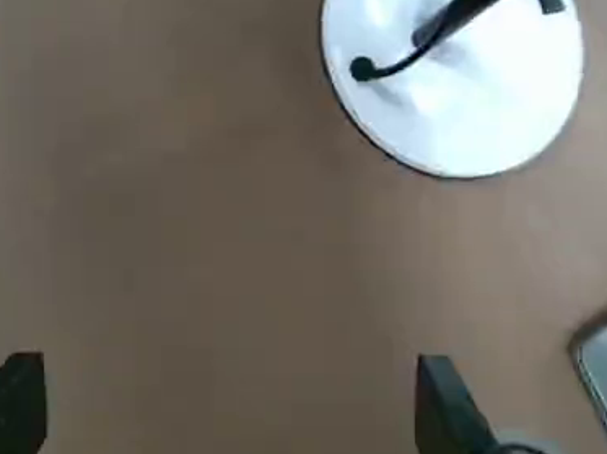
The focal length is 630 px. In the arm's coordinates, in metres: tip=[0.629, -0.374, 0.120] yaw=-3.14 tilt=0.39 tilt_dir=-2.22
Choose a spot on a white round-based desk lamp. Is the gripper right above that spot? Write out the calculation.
White round-based desk lamp: pixel (456, 64)
Going straight down, the gripper lands at: (186, 327)
Gap right in the image ≈ 0.130 m
Gap up in the image ≈ 0.125 m
Image right, in the arm's axes = (cos(yaw), sin(yaw)) = (cos(-3.14), sin(-3.14)) = (-1.000, -0.002)
Image up, in the arm's axes = (-sin(yaw), cos(yaw)) = (0.002, -1.000)
Move = gap right × image right + gap up × image up = 0.130 × (-1.000, -0.002) + 0.125 × (0.002, -1.000) = (-0.130, -0.125) m
New position = tip + move = (0.629, -0.374) + (-0.130, -0.125) = (0.499, -0.499) m
Distance to move = √((-0.130)² + (-0.125)²) = 0.180 m
Lined up (within 0.02 m)? 0.180 ≥ 0.02, so no
